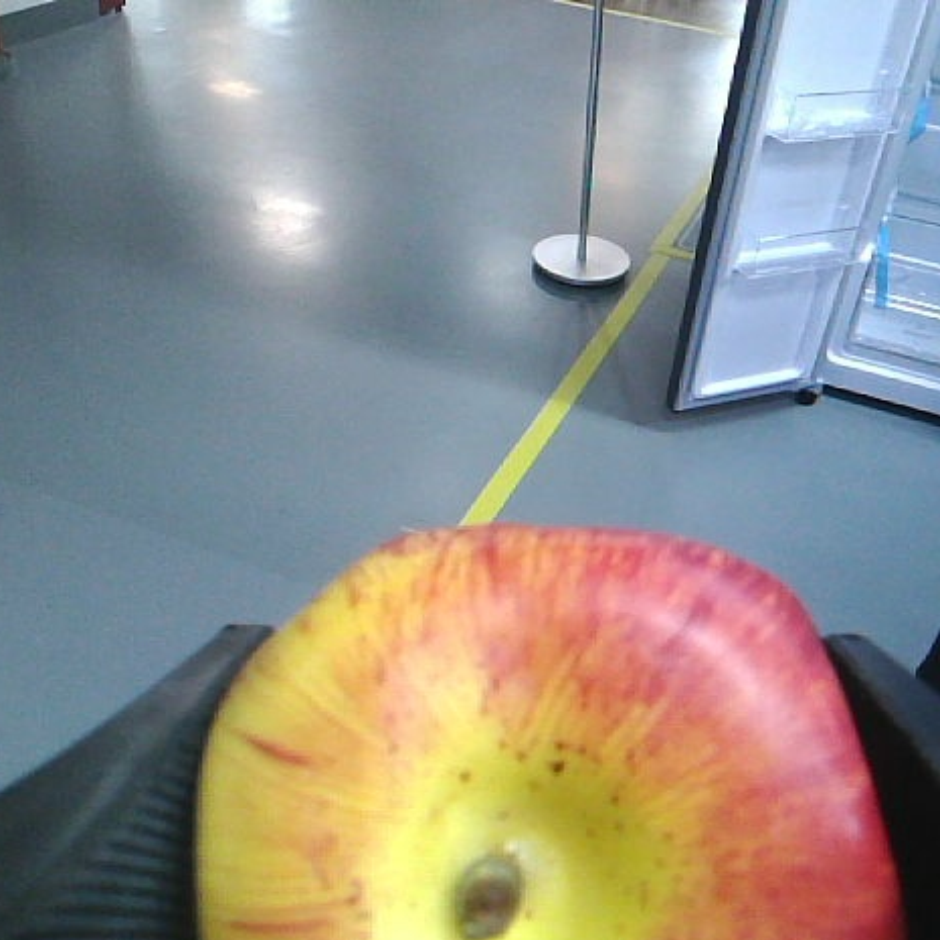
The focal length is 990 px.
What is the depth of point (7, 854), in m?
0.07
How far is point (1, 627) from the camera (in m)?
1.61
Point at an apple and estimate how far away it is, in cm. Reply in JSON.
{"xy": [528, 748], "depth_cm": 9.0}
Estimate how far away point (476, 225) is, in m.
2.97
